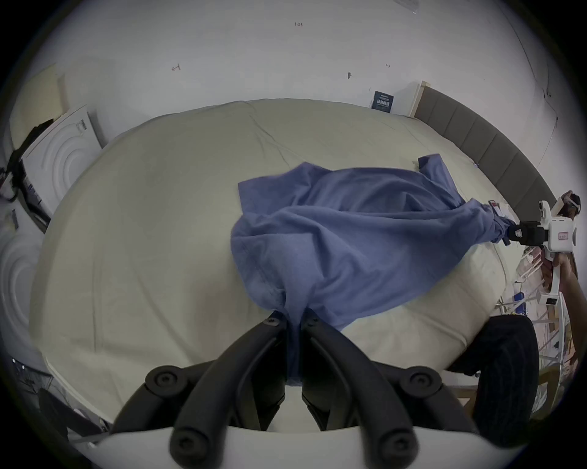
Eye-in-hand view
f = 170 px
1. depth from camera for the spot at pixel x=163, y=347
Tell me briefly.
The camera is 13.1 cm from the spot at pixel x=163, y=347.
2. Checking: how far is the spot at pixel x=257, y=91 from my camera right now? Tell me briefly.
The depth is 72.9 cm.
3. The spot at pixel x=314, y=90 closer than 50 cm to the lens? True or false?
false
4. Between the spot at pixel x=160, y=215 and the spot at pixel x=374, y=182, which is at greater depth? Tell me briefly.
The spot at pixel x=374, y=182, by depth.
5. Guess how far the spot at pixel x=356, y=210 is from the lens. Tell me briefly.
Estimated at 24.3 cm.
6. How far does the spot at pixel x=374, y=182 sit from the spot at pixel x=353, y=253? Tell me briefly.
Estimated: 18.5 cm.
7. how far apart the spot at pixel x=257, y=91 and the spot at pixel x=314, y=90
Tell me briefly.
33.0 cm or so.
